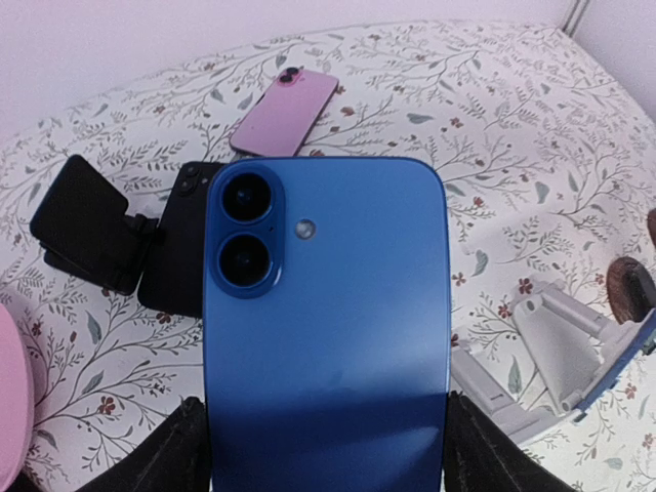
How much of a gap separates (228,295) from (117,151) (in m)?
0.33

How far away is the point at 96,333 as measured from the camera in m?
0.24

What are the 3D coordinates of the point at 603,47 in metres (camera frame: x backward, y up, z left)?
(-0.513, 0.422, -0.608)

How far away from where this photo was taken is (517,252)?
0.29 metres

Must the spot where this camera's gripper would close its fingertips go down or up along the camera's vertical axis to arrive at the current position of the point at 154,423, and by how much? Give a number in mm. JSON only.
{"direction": "down", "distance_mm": 85}

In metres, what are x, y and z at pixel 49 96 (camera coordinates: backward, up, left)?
(-0.341, 0.193, 0.369)

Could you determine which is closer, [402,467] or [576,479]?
[402,467]

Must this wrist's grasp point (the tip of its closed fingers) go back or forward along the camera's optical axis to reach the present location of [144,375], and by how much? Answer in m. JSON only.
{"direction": "forward", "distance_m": 0.139}

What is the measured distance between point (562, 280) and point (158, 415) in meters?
0.37

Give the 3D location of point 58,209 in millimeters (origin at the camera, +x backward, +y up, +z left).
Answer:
(-191, 21, 181)

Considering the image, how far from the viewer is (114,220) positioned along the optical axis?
0.24 metres

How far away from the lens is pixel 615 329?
0.611ft

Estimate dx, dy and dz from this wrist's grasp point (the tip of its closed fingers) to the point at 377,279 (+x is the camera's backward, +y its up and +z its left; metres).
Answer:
(0.000, 0.041, -0.014)

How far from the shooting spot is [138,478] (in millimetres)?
53

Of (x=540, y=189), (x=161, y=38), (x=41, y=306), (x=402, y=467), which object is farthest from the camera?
(x=161, y=38)

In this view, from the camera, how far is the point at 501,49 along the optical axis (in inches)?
18.39

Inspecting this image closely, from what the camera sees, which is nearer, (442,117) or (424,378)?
(424,378)

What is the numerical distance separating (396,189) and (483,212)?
0.833 ft

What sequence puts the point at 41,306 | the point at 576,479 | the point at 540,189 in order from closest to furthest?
the point at 576,479, the point at 41,306, the point at 540,189

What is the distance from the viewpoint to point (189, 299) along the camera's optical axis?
0.26 m

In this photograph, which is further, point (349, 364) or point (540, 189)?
point (540, 189)

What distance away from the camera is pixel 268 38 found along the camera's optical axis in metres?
0.43

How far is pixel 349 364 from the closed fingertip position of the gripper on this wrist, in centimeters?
2.0

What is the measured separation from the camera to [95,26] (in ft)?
0.99

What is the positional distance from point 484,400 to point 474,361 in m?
0.04

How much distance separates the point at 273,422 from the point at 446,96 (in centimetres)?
41.4

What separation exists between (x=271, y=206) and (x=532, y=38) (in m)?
0.69
